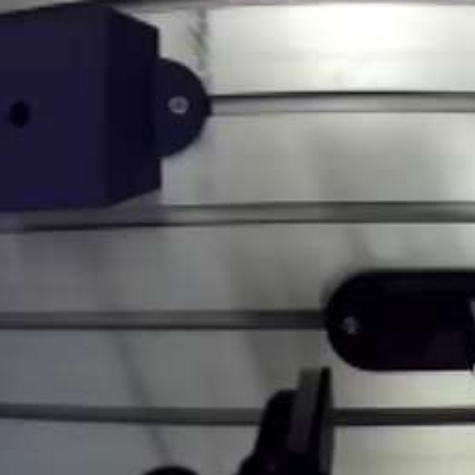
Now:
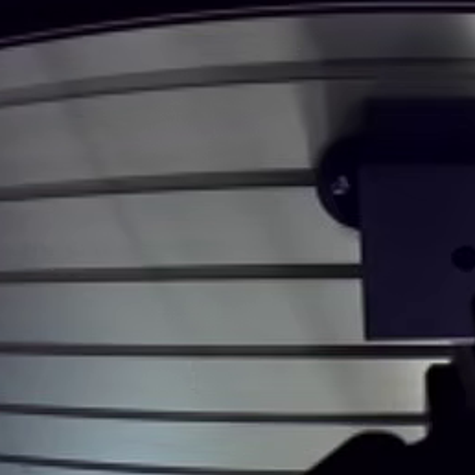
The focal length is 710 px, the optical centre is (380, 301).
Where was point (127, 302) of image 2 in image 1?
out of view
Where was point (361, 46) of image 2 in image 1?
out of view
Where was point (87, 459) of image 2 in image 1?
out of view
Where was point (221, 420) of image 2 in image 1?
out of view
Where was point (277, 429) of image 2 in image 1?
out of view
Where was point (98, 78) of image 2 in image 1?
out of view
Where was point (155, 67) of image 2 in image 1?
out of view
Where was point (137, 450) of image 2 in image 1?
out of view
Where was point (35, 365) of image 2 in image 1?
out of view
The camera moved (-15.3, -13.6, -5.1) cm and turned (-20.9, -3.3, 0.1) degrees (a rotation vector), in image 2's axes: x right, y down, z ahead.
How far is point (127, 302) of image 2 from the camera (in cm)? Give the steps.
Same point in image 1: out of view, so can't triangulate
Estimated depth ≈ 35.3 cm
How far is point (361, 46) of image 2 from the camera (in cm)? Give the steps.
Same point in image 1: out of view, so can't triangulate
Estimated depth ≈ 27.5 cm
